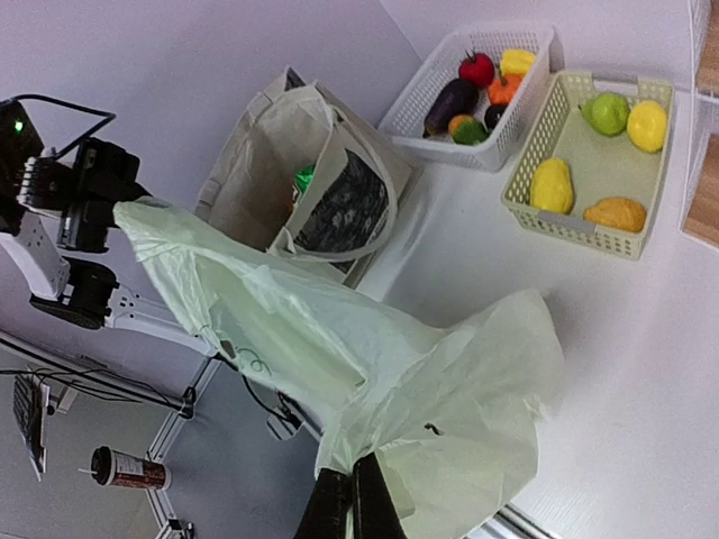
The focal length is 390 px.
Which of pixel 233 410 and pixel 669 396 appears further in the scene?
pixel 233 410

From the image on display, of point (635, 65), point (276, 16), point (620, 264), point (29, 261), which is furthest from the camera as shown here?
point (276, 16)

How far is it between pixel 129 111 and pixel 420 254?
0.577 m

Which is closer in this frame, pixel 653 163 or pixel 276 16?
pixel 653 163

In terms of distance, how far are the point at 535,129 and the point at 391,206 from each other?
262 mm

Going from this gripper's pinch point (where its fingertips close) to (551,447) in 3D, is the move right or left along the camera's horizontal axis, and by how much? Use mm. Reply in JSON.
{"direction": "right", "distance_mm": 243}

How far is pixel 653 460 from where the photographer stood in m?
0.307

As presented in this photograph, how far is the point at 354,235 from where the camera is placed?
1.995 ft

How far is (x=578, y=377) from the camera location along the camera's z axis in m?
0.410

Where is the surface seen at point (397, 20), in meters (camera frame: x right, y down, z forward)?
(0.114, -0.622, 0.821)

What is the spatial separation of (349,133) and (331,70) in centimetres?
37.1

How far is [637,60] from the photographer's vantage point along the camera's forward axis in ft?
1.618

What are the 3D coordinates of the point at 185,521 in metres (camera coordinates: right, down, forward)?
(-0.360, 0.547, 0.666)

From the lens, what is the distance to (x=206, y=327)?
0.980 feet

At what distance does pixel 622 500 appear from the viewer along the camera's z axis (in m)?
0.308

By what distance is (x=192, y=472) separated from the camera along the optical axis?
72.4 cm

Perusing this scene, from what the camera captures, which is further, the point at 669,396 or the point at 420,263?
the point at 420,263

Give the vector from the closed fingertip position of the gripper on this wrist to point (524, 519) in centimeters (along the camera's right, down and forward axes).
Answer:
(20.7, 24.6, 27.1)

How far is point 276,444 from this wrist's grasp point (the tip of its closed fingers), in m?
0.612

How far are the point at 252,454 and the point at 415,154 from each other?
0.652m

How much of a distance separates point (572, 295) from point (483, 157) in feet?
0.858

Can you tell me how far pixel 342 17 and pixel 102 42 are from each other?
514 millimetres

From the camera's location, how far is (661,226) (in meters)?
0.411

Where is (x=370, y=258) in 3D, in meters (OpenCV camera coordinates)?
(0.034, -0.021, 0.706)

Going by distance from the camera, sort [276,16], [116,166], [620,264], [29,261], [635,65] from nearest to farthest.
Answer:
1. [116,166]
2. [29,261]
3. [620,264]
4. [635,65]
5. [276,16]

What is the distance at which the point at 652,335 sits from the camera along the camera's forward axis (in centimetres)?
37.0

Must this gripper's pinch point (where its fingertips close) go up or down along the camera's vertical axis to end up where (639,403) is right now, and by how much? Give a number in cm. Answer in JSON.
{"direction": "down", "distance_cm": 10.4}
